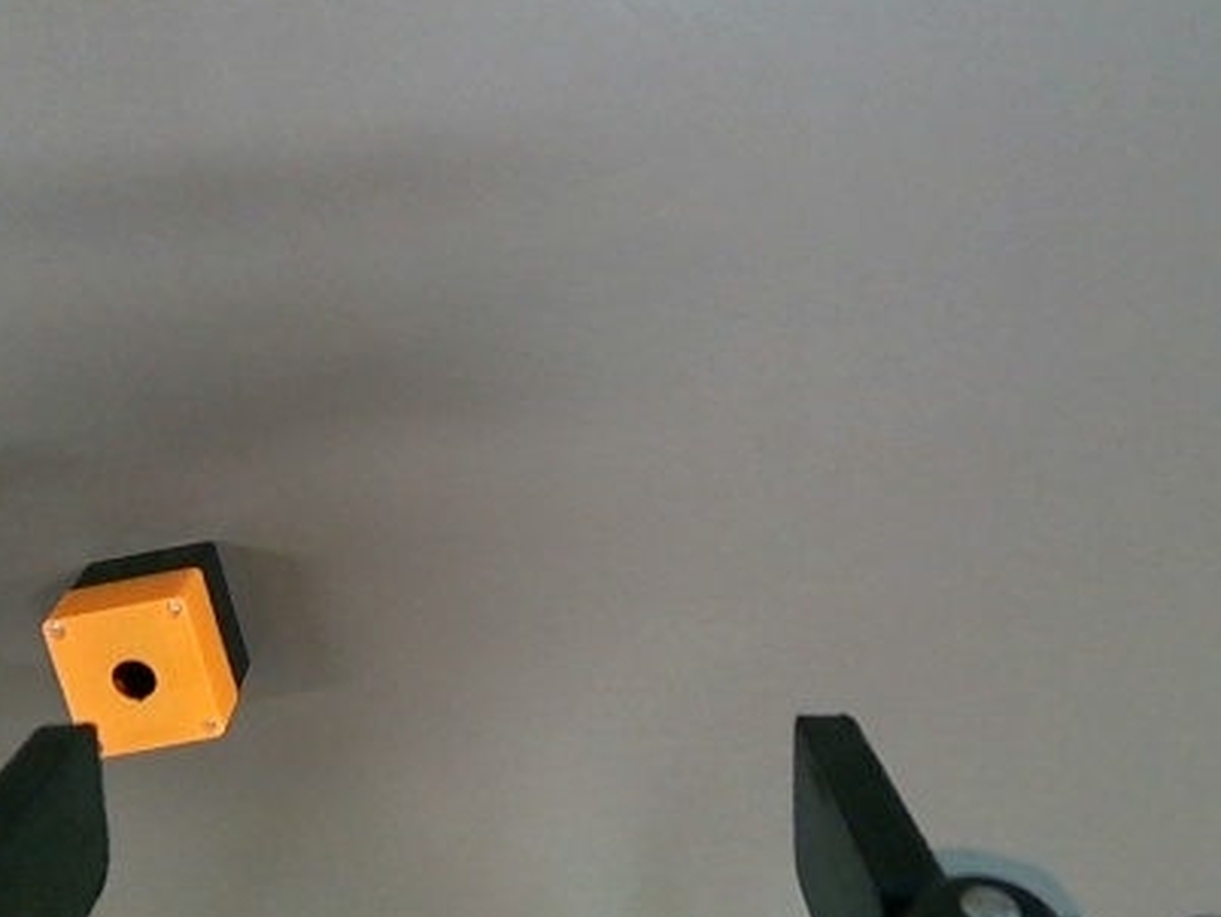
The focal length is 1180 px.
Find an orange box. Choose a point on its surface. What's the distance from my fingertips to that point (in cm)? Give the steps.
Where the fingertips would meet: at (448, 736), depth: about 16.4 cm
Orange box: at (144, 636), depth: about 56.4 cm
Ahead = object depth - fingertip depth = 56.4 - 16.4 = 40.0 cm
Right of the fingertips: about -17.3 cm
Down from the fingertips: about 9.8 cm
Distance = sqrt(ahead^2 + right^2 + down^2) = sqrt(40.0^2 + (-17.3)^2 + 9.8^2) = 44.7 cm
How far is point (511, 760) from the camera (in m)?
0.656
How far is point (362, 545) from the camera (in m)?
0.622
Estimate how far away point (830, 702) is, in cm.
64.9
